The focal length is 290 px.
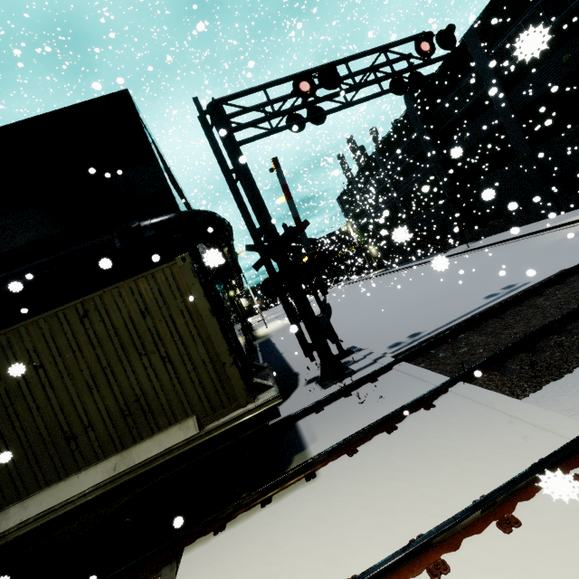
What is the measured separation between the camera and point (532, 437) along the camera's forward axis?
354cm

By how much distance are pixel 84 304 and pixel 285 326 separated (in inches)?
962

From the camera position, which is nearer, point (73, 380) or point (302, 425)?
point (73, 380)

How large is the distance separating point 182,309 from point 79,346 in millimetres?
1608

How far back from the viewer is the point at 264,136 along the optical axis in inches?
362

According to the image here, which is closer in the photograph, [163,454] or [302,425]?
[163,454]

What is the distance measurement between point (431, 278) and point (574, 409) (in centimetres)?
1755

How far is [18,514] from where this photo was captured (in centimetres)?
406

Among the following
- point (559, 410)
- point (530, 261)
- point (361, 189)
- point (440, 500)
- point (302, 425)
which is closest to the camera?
point (440, 500)

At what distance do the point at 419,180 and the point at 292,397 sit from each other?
104 ft

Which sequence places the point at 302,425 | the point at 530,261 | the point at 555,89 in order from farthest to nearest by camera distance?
the point at 530,261
the point at 555,89
the point at 302,425

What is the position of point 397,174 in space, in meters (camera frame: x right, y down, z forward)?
(13.08, -13.96, 35.03)

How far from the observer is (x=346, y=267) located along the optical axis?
7112 centimetres

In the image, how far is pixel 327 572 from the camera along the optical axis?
3.04m

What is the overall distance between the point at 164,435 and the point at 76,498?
1.35 meters

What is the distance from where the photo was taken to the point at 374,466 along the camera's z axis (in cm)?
425

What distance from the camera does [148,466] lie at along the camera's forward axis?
14.0 feet

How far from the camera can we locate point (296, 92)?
8203 mm

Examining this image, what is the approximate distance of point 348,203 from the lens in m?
49.7

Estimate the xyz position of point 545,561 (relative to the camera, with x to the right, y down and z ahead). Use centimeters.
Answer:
(207, 220, 234)

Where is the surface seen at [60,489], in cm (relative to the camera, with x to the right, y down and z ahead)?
(-331, 289, 418)

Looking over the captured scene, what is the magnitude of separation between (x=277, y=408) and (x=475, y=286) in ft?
38.9

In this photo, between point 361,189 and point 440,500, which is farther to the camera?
point 361,189
